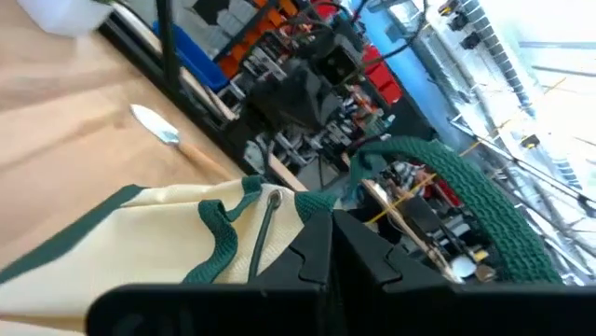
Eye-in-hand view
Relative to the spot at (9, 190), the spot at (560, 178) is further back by 4.05 m.
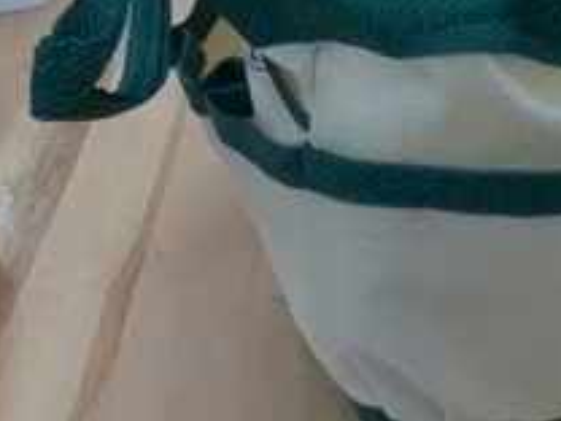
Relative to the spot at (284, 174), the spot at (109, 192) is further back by 0.19 m.
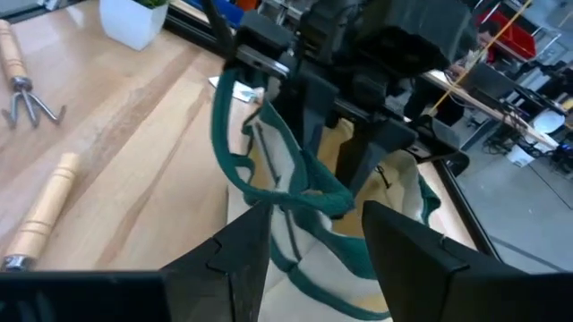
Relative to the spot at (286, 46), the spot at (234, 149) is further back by 0.19 m.
